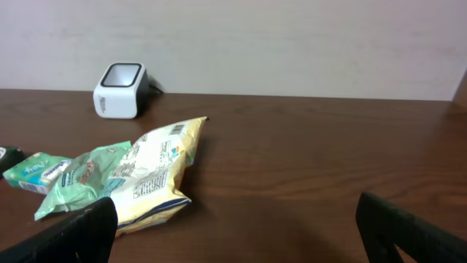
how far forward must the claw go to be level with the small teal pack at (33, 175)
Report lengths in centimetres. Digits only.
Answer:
18.0
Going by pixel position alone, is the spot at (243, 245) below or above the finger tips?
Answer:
below
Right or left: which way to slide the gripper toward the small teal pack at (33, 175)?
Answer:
left
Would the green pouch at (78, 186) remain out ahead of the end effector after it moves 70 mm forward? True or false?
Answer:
true
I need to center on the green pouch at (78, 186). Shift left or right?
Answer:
left
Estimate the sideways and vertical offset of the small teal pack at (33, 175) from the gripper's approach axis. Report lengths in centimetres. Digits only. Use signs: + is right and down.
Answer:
-26.0, 11.0
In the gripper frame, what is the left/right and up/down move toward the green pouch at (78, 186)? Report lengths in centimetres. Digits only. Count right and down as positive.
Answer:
-18.1, 10.4
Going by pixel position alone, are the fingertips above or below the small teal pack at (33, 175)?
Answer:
below
